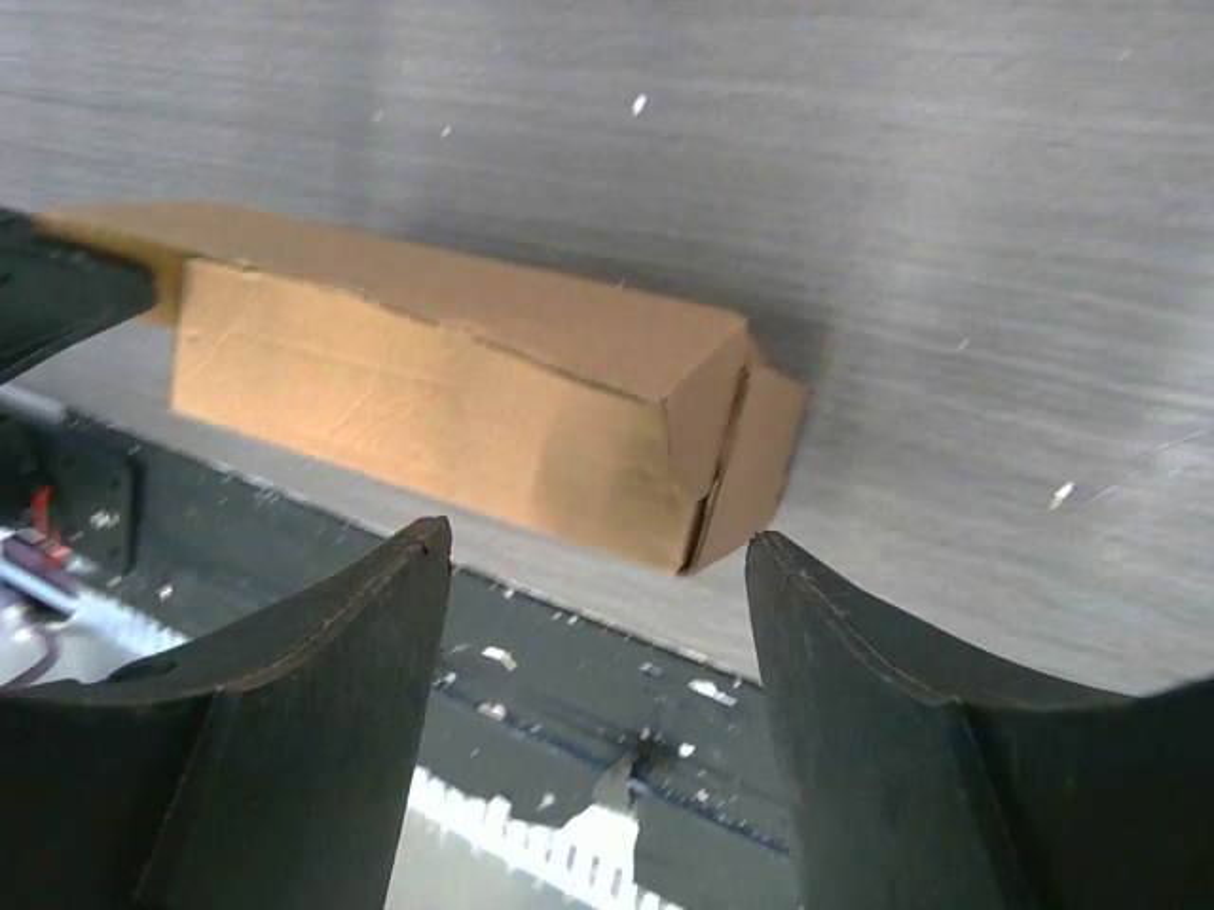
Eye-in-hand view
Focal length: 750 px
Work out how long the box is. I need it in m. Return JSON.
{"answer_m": 0.199}
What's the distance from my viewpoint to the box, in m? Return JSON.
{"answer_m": 0.160}
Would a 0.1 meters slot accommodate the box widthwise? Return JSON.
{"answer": true}
